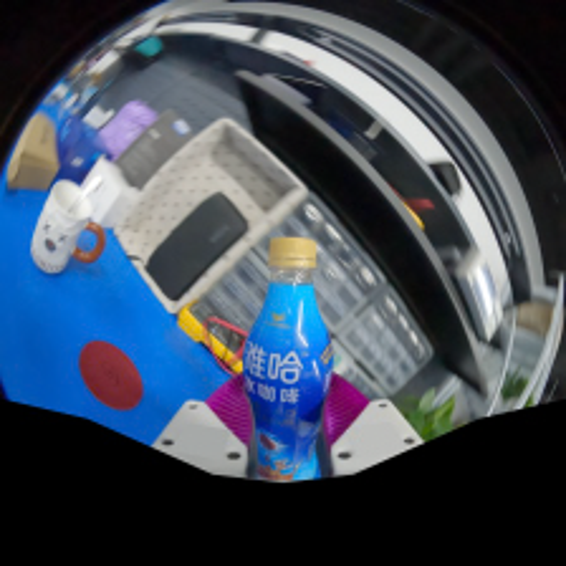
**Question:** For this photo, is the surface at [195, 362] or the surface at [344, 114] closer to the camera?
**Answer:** The surface at [195, 362]

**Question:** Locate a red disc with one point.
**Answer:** [109, 372]

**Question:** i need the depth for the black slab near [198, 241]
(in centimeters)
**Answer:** Around 37.9 centimetres

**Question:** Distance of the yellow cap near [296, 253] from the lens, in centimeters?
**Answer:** Around 10.7 centimetres

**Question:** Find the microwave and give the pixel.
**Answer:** The camera can't see the microwave from here.

